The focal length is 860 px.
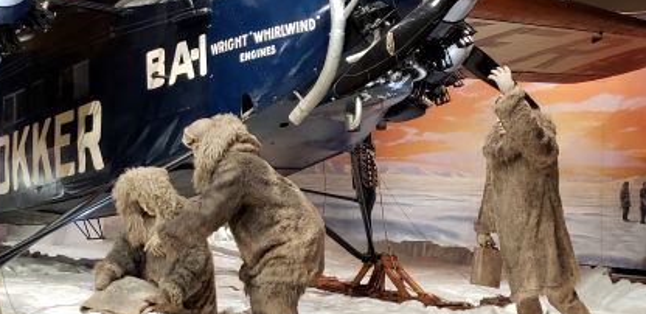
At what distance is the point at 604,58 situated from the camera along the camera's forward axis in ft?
32.3

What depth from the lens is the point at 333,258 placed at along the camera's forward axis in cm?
1072

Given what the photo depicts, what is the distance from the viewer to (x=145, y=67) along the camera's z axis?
595 centimetres

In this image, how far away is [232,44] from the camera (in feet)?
17.7

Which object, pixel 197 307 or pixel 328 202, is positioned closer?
pixel 197 307

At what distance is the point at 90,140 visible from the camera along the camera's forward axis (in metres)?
6.26

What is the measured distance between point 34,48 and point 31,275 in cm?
194

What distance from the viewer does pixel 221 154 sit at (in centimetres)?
355

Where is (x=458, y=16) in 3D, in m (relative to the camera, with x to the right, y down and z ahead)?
(0.74, -0.77, 4.79)

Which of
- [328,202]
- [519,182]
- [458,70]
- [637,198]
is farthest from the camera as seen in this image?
[328,202]

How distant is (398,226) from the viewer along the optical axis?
38.7 feet

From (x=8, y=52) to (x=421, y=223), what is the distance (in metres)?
6.82

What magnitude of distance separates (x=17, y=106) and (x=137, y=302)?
160 inches

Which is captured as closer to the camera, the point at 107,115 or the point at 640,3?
the point at 107,115

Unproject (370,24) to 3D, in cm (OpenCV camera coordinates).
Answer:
(26, -73, 480)

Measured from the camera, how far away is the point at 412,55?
16.3 ft

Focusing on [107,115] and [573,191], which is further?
[573,191]

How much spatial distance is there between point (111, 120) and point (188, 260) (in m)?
2.61

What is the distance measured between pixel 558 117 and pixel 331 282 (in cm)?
445

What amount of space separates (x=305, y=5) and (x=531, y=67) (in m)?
6.04

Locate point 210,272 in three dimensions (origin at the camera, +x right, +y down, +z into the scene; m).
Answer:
(-0.54, 0.56, 4.15)

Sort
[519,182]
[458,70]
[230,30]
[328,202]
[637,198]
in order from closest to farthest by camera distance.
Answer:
[519,182]
[230,30]
[458,70]
[637,198]
[328,202]

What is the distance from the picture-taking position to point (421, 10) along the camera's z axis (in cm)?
450
